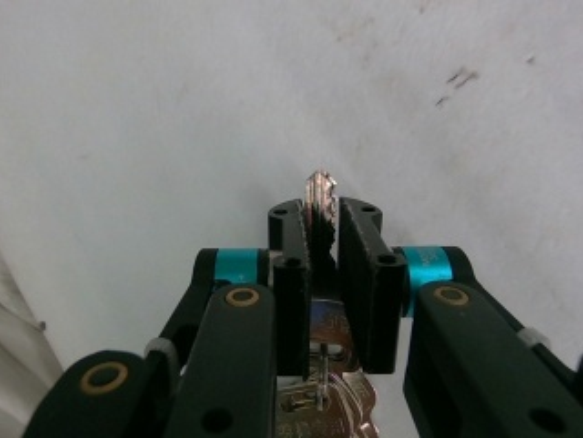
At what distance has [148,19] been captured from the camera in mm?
146

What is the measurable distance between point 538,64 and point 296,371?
0.120m

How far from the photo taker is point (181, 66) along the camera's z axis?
14.2 cm

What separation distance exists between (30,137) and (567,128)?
7.32 inches

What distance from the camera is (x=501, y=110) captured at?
0.416 ft

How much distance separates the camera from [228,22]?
0.142 metres

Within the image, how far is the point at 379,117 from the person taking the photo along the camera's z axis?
131 mm

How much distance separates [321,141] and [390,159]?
23 millimetres

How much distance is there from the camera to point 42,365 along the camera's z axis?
0.632 feet

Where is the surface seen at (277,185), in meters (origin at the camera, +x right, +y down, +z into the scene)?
(-0.005, -0.011, 0.132)

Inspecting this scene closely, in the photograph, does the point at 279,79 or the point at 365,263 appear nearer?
the point at 365,263

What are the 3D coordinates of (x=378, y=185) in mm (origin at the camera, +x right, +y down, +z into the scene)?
(28, -11, 129)

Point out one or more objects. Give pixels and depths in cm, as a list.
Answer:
- key (319,201): 10.5 cm

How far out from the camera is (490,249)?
0.122m

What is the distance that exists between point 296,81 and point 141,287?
8.9 centimetres

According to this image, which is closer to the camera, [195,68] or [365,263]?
[365,263]

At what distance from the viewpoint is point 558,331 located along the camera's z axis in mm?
117

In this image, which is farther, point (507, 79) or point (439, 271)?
point (507, 79)
